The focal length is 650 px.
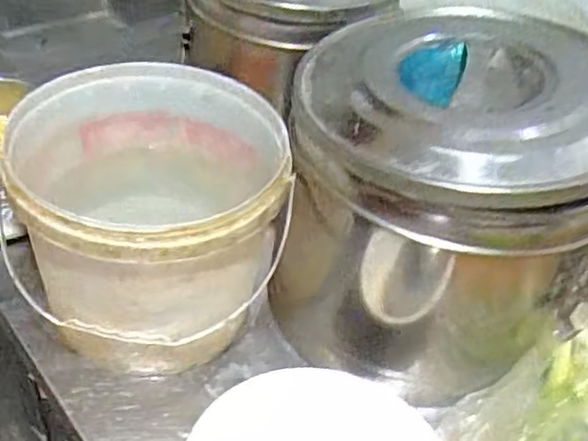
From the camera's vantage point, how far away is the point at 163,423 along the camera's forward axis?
0.537 m

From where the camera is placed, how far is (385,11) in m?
0.631

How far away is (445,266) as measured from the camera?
562 millimetres

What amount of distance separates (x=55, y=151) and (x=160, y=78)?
11.6cm

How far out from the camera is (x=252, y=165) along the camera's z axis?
0.610 m

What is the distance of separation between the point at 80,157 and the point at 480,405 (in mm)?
422

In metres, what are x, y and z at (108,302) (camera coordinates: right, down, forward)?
(-0.145, 0.064, 0.493)

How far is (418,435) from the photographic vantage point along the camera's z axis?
513 mm

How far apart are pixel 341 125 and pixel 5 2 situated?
1.153 m

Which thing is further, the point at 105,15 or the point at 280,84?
the point at 105,15

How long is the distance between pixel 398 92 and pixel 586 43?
0.167 metres

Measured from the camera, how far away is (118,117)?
605 mm

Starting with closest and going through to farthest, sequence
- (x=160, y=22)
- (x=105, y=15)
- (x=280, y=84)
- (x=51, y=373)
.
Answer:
(x=51, y=373)
(x=280, y=84)
(x=160, y=22)
(x=105, y=15)

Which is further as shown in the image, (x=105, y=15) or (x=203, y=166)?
(x=105, y=15)

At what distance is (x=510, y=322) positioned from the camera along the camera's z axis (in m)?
0.577

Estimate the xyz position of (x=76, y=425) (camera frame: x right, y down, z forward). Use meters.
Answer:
(-0.184, 0.173, 0.521)

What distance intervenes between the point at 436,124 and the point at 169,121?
264 mm

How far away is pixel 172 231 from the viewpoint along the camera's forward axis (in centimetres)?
43.8

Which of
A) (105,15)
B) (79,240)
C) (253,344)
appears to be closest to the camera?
(79,240)

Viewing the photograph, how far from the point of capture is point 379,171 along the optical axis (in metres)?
0.447

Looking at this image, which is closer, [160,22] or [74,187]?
[74,187]

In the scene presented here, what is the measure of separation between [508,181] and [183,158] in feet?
1.050

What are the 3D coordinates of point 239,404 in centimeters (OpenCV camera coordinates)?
(-4.2, 14.3, 49.3)
